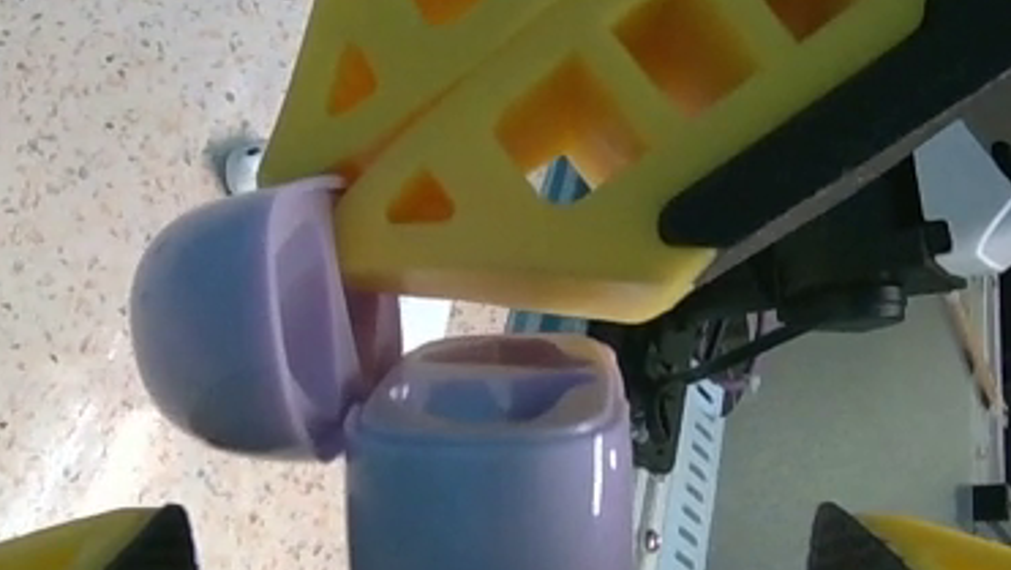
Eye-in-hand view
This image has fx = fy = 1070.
Input: In standard image coordinates, is the x value of the lid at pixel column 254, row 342 less than half the image width?
Output: Yes.
Input: For someone behind the camera facing the same way, is the lid on their left-hand side?
Output: Yes.
